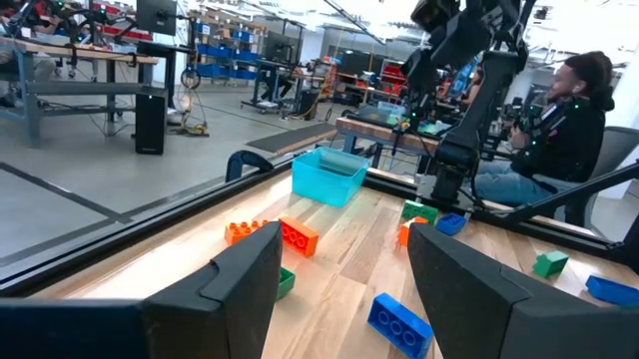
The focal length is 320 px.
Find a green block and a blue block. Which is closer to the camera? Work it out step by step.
Green block: pixel (549, 265), depth ≈ 51.4 cm
Blue block: pixel (395, 322), depth ≈ 32.1 cm
Depths: 32.1 < 51.4
Closer: blue block
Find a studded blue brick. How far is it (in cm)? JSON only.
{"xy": [451, 222], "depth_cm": 61.6}
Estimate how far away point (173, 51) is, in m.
3.760
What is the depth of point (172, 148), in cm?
359.2
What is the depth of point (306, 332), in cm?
32.0
